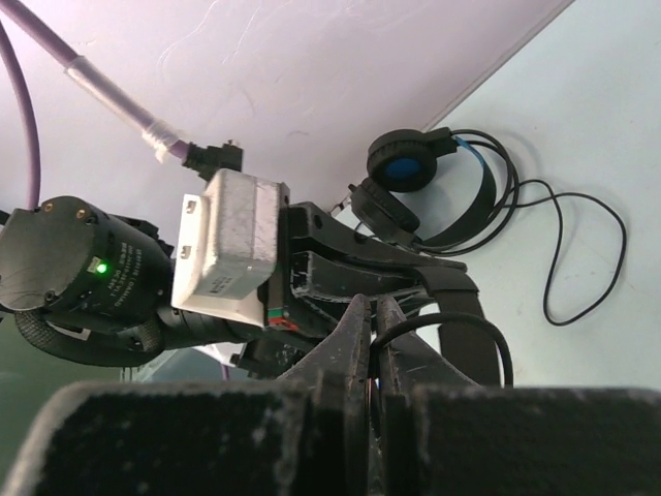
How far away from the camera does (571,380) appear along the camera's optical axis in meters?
0.416

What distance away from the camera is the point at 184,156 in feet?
0.613

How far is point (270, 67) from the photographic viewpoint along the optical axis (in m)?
0.655

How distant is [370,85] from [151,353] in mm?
572

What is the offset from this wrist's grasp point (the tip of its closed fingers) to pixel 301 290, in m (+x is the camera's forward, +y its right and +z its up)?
(0.063, -0.028, -0.002)

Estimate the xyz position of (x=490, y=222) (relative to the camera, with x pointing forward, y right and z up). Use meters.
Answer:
(0.541, 0.201, 0.032)

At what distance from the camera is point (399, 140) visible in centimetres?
60.0

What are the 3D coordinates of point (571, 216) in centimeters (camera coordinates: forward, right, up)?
(48.4, 27.7, 3.6)

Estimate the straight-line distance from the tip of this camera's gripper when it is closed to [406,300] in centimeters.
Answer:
12.1

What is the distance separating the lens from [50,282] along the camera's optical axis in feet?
0.676

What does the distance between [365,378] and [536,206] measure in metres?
0.506

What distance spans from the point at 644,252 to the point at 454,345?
1.161 ft

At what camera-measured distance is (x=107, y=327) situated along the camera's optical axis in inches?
9.22

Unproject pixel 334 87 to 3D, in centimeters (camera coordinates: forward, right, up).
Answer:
(69.9, 0.7, 25.2)

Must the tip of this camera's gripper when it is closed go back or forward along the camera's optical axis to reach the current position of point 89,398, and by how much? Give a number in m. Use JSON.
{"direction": "back", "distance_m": 0.112}

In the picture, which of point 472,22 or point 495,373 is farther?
point 472,22

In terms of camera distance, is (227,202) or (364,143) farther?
(364,143)

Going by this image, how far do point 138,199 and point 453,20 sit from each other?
1.890ft

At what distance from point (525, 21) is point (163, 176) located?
25.04 inches

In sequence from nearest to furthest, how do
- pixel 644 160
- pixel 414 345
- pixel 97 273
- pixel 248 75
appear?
pixel 414 345
pixel 97 273
pixel 644 160
pixel 248 75

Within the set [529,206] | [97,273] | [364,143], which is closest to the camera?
[97,273]

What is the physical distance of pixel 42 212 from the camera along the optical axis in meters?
0.224

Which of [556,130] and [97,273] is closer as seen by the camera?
[97,273]

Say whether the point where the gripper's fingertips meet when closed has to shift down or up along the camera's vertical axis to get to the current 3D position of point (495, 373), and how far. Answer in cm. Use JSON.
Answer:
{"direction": "down", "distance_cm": 3.4}

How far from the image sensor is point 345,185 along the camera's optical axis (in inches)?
32.95

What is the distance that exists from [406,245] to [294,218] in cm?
36.3

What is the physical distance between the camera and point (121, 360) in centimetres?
25.6
